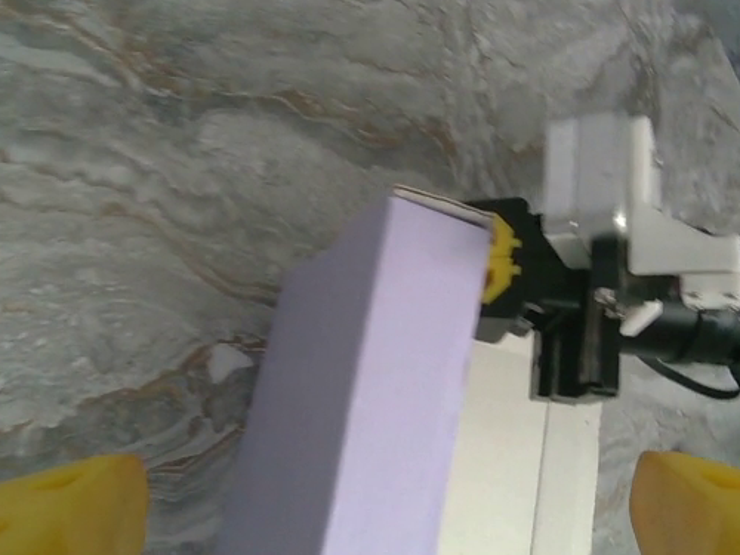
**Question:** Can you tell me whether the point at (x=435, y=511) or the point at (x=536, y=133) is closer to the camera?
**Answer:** The point at (x=435, y=511) is closer.

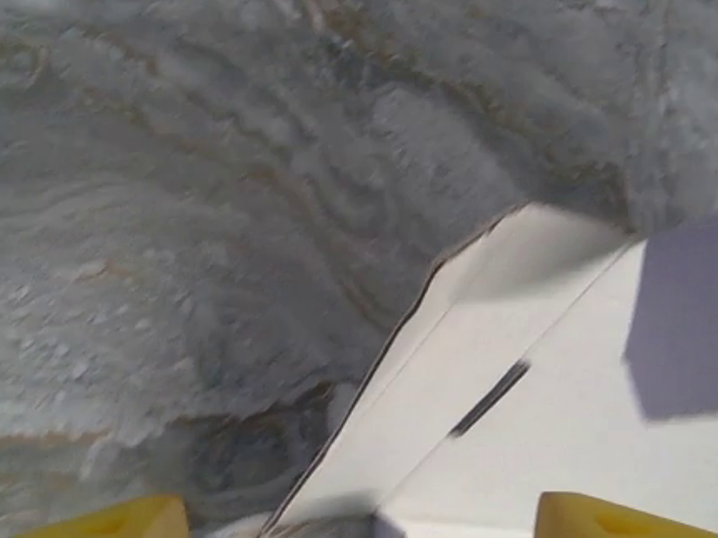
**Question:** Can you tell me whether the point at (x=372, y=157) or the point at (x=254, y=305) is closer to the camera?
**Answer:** The point at (x=254, y=305) is closer.

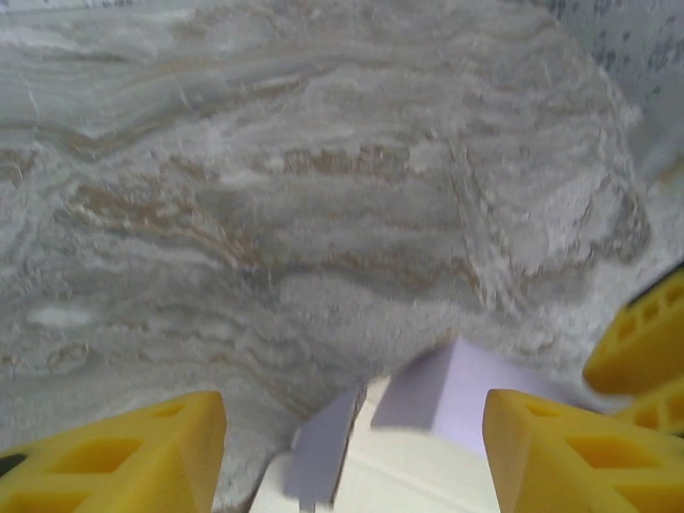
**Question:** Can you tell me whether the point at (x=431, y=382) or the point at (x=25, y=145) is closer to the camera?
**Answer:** The point at (x=431, y=382) is closer.

